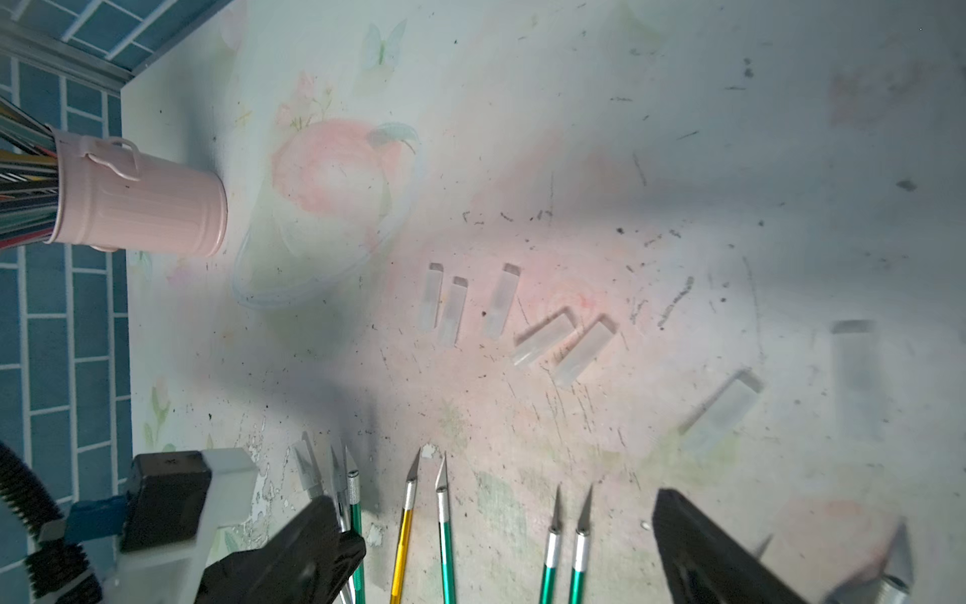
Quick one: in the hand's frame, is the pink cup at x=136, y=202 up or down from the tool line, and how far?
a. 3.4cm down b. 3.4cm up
b. 3.4cm up
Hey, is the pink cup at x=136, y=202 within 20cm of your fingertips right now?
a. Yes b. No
b. No
